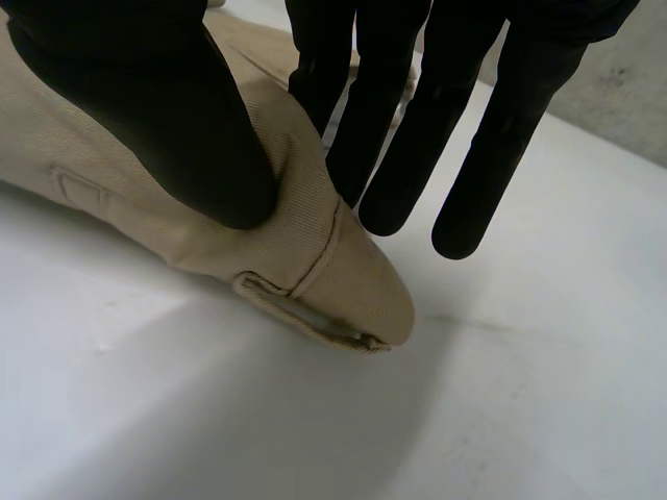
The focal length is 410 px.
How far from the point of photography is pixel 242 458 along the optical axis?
0.419 ft

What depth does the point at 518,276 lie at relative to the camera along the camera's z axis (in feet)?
0.704

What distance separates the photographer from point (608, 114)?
532 millimetres

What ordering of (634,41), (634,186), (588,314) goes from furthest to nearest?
(634,41)
(634,186)
(588,314)

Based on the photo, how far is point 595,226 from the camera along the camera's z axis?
0.293 metres

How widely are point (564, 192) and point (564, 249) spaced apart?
107 millimetres

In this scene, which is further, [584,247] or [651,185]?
[651,185]

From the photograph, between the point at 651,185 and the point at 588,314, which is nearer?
the point at 588,314

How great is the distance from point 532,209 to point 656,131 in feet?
1.217

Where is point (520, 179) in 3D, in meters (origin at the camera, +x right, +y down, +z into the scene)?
(0.150, -0.053, 0.322)

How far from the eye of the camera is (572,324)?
0.198 metres

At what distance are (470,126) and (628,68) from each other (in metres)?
0.282

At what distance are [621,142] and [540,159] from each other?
0.825 ft

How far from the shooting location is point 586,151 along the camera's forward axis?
46.1 centimetres

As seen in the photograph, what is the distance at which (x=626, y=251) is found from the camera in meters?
0.273

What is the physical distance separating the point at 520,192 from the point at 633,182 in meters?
0.209

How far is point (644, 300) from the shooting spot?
0.761 ft

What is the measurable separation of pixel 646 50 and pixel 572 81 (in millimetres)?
79

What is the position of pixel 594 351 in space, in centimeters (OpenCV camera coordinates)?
(12.2, 4.9, 18.8)

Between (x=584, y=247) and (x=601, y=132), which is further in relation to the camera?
(x=601, y=132)

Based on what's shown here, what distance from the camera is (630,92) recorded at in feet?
1.678

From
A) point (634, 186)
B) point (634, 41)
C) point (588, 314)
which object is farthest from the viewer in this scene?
point (634, 41)

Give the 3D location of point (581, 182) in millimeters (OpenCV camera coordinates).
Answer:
(224, -57, 364)
